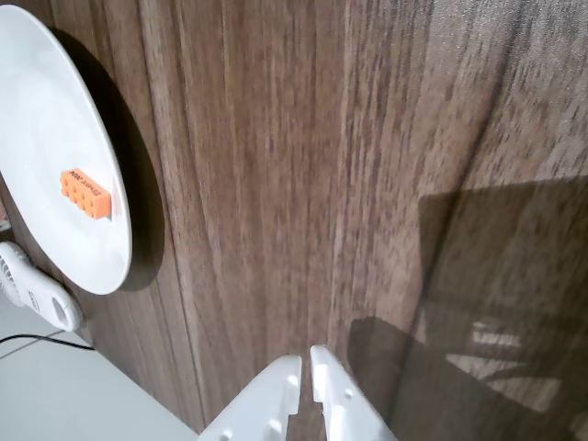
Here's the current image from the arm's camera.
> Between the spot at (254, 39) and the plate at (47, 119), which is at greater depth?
plate at (47, 119)
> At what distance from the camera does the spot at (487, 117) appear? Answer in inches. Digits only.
3.4
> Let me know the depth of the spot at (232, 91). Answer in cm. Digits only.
13.4
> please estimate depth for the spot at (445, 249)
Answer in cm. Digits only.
10.4
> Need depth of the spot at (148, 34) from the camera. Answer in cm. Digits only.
15.2
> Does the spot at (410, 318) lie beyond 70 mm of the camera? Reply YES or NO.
YES
